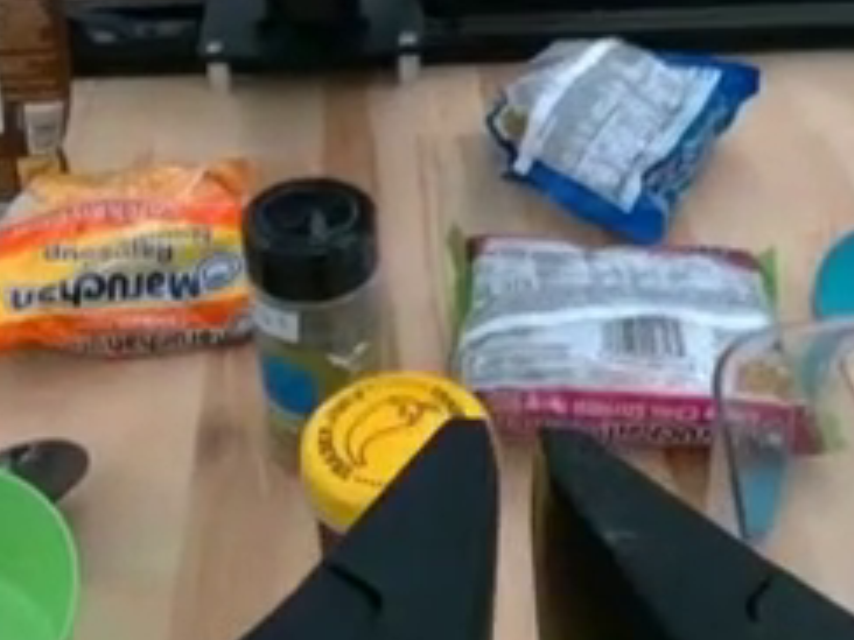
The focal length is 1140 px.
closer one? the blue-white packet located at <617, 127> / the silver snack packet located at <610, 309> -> the silver snack packet
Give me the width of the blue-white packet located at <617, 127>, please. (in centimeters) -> 9.8cm
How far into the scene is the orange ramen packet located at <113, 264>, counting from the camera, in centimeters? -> 47.0cm
